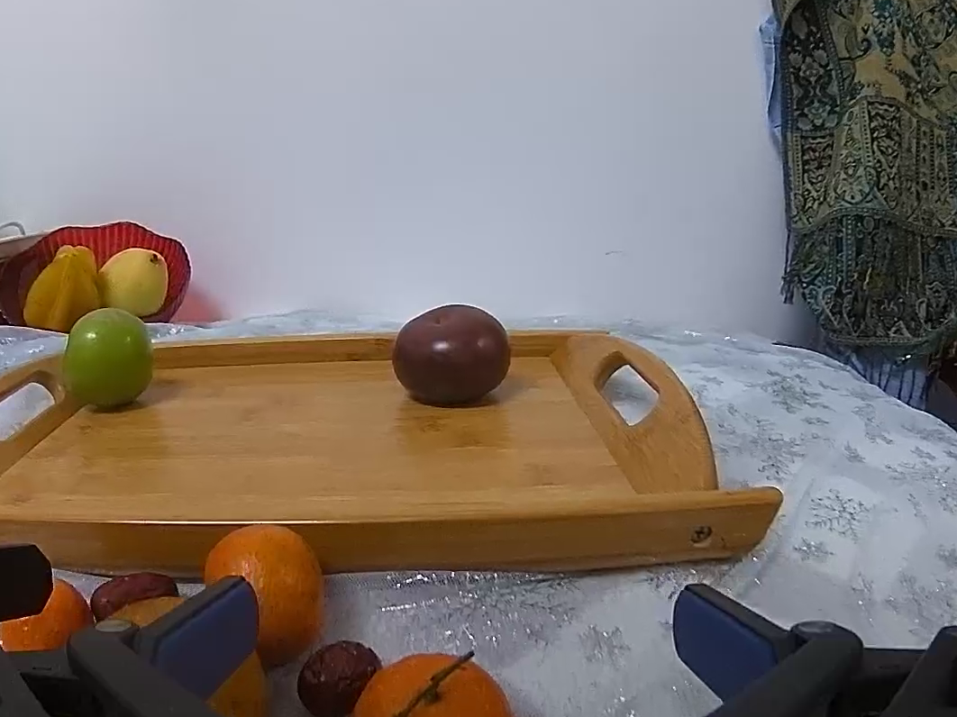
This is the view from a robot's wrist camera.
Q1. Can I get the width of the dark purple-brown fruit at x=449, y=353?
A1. about 6.3 centimetres

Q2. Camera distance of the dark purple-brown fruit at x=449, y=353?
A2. about 34.5 centimetres

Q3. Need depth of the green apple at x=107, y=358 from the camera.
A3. about 33.7 centimetres

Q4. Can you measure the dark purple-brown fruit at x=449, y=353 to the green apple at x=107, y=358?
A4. about 19.3 centimetres

